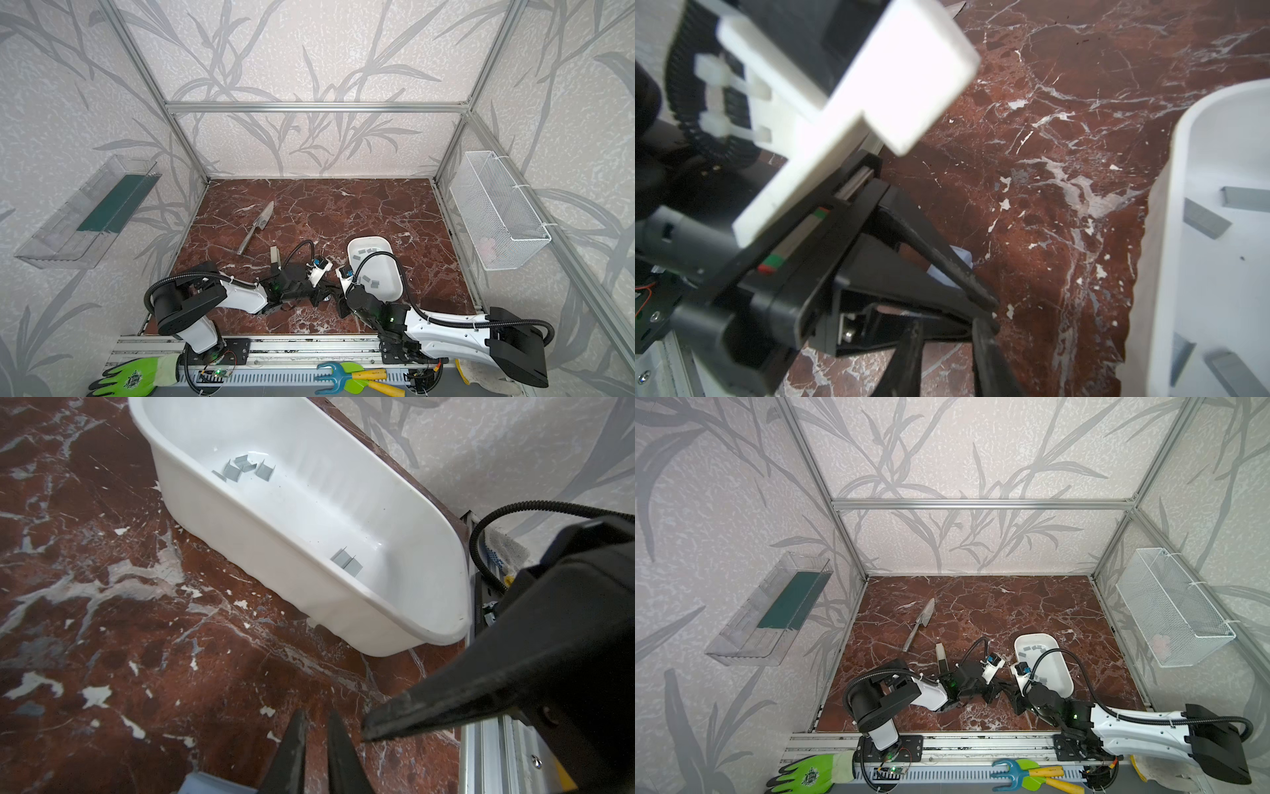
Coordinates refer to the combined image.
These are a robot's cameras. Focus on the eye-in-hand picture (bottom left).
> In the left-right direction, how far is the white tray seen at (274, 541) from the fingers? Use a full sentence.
In the left-right direction, the white tray seen at (274, 541) is displaced from the claw by 0.8 inches to the left.
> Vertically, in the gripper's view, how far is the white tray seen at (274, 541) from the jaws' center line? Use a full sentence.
The TCP, moving up or down in the tool frame to center on the white tray seen at (274, 541), needs to go 2.3 inches up.
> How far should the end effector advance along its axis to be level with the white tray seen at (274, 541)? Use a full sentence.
The forward distance from the fingertips along the gripper's pointing direction to the white tray seen at (274, 541) is 2.2 inches.
